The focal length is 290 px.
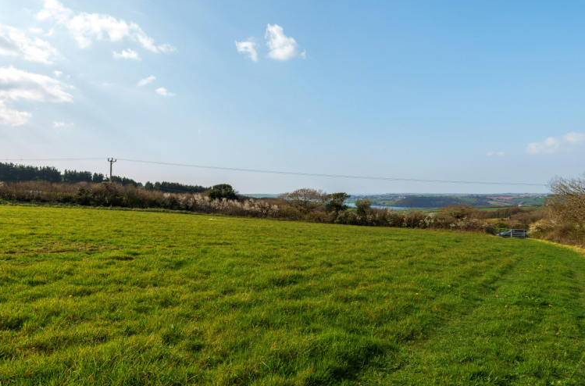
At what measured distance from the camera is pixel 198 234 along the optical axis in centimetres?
1754

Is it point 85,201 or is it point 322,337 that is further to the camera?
point 85,201

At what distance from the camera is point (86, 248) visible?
11111 millimetres

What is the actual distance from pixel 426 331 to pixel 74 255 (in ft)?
35.3

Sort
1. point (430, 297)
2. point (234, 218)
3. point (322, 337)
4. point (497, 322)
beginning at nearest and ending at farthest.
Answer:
1. point (322, 337)
2. point (497, 322)
3. point (430, 297)
4. point (234, 218)

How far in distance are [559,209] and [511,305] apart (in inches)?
1234

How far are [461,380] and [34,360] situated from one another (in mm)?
6054

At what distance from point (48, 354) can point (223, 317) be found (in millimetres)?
2678

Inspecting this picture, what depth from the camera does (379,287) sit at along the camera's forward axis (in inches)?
348

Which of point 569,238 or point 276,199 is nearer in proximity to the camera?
point 569,238

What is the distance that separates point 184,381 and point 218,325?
1600mm

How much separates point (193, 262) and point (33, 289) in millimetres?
4402

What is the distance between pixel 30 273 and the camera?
294 inches

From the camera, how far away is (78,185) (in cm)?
5395

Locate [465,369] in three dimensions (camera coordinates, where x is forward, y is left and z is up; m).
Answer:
(4.78, -2.75, -2.83)

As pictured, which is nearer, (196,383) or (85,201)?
(196,383)

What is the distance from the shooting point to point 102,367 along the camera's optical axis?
3836 millimetres

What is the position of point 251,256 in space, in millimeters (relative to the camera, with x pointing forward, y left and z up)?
(11710, 1657, -2570)

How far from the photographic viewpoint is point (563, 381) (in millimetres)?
4730

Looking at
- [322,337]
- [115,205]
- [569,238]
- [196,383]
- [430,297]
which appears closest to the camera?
[196,383]

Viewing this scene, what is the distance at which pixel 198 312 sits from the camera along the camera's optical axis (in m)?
5.97

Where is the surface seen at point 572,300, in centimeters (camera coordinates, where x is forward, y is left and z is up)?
(943, -886, -339)

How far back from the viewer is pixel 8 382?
340cm
